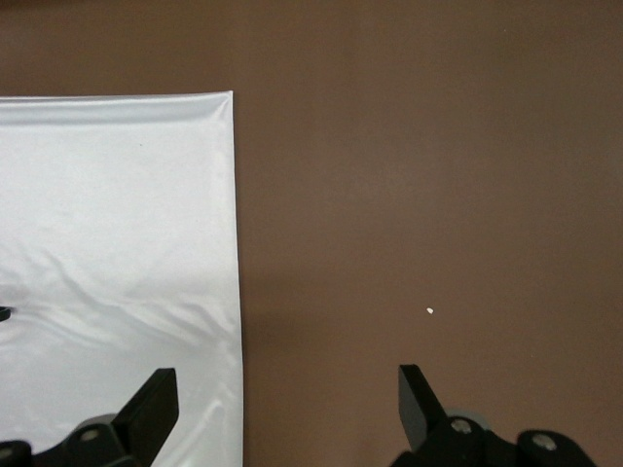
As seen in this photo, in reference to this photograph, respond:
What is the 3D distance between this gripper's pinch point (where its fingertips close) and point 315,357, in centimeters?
46.1

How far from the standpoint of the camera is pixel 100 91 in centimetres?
59.2

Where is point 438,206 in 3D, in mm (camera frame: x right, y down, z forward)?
(197, -45, 595)

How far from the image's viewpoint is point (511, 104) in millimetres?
590

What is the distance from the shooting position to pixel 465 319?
0.601 meters

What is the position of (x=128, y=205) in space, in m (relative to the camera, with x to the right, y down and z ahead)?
(-0.296, -0.047, 0.597)

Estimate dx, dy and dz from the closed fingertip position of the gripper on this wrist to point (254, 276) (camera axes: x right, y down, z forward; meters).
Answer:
(-0.083, 0.007, 0.437)

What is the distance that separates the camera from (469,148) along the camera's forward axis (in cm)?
59.2

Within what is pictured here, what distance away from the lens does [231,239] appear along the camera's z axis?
59.7 centimetres

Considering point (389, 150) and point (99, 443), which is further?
point (389, 150)

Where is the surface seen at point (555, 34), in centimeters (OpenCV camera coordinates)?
(37.9, -31.5, 58.6)

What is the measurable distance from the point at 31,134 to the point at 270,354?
517 millimetres

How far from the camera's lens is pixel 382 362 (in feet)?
1.980

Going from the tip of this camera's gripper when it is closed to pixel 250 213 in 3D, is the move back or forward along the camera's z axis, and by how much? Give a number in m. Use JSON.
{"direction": "forward", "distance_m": 0.434}

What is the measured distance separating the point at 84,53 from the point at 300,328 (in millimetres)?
555

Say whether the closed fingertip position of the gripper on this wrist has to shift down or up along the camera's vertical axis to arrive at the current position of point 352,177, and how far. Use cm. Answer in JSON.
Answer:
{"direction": "up", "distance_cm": 15.0}

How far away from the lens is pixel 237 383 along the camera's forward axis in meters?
0.602

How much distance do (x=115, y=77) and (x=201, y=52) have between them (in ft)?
0.466

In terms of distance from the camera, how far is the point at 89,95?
0.593 meters

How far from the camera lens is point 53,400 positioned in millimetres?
606

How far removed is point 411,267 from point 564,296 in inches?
9.89

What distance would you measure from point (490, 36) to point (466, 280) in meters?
0.387

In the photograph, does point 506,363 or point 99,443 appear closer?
point 99,443

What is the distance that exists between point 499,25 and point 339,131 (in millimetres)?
302

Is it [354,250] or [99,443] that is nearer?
[99,443]
